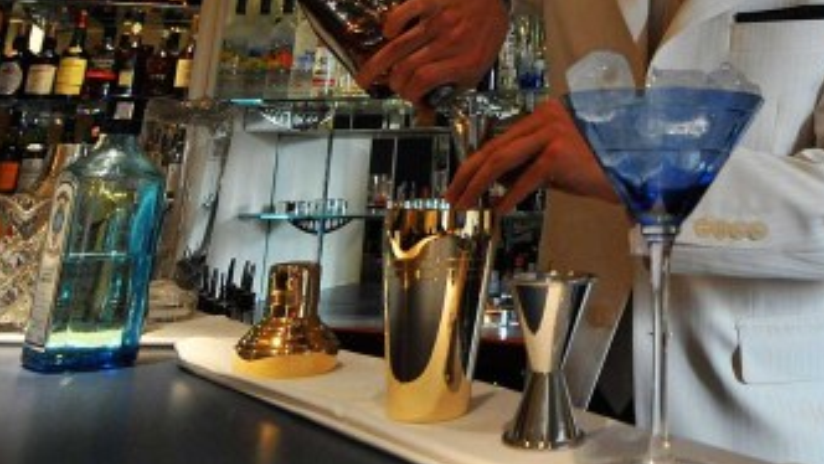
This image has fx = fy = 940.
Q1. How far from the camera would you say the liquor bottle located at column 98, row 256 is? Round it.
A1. 75 centimetres or so.

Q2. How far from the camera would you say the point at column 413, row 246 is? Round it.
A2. 59 centimetres or so.

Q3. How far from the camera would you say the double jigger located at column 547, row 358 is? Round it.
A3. 55 centimetres or so.

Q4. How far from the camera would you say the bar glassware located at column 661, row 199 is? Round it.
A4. 48 centimetres or so.

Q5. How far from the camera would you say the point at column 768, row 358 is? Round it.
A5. 75 centimetres or so.

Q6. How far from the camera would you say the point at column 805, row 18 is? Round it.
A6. 78 centimetres or so.

